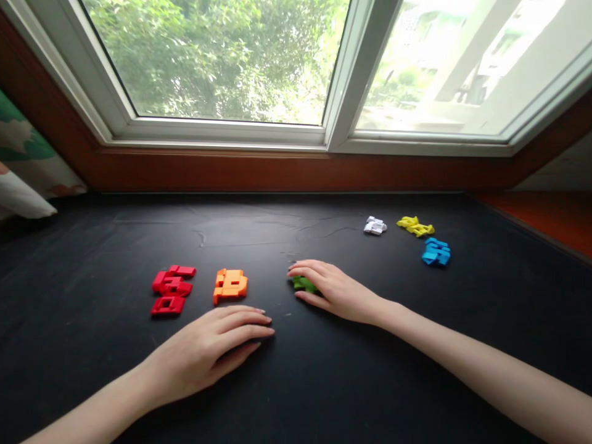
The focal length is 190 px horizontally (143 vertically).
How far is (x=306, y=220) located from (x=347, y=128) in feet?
0.98

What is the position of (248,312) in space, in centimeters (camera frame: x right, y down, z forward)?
(-6.0, 15.2, 24.3)

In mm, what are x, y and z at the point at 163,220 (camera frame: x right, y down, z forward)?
(-297, -4, 416)

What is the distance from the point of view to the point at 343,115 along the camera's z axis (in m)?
0.43

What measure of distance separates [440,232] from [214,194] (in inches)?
23.66

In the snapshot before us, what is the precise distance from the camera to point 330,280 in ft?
0.94

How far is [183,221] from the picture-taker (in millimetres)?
420

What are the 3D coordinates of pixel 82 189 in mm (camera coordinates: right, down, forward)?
(-509, -102, 431)

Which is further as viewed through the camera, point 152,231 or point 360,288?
point 152,231

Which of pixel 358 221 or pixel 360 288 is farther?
pixel 358 221

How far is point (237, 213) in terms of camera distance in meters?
0.46

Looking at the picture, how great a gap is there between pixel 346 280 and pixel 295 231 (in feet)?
0.60

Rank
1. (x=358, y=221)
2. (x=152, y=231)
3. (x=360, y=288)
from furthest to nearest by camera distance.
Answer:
(x=358, y=221) → (x=152, y=231) → (x=360, y=288)

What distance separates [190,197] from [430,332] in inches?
22.82

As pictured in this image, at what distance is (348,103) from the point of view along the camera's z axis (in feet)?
1.34

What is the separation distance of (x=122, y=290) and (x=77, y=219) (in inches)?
11.05

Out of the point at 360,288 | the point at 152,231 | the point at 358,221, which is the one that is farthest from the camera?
the point at 358,221

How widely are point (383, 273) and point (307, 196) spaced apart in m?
0.34

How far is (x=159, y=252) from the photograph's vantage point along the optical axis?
344 mm

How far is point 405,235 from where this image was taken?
47.1 centimetres

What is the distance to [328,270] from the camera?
0.31 meters

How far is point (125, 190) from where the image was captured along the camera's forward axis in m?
0.48
